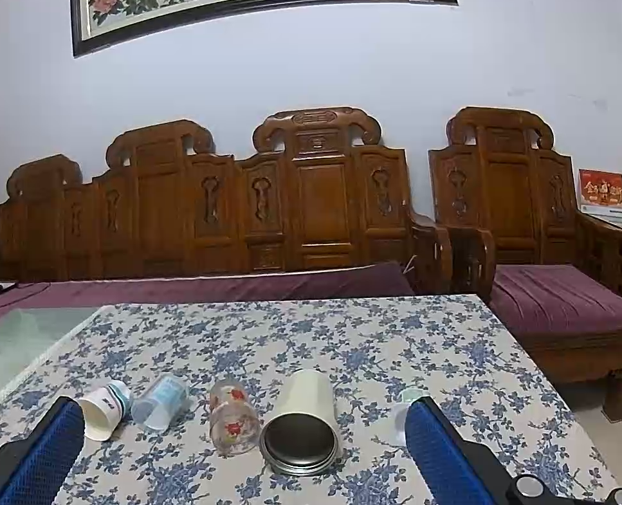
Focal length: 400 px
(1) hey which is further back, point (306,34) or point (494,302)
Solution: point (306,34)
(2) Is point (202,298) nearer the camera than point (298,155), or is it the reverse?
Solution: point (202,298)
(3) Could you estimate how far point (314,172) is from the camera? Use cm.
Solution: 160
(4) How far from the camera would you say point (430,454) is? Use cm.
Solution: 10
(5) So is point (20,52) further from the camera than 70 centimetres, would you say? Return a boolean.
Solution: true
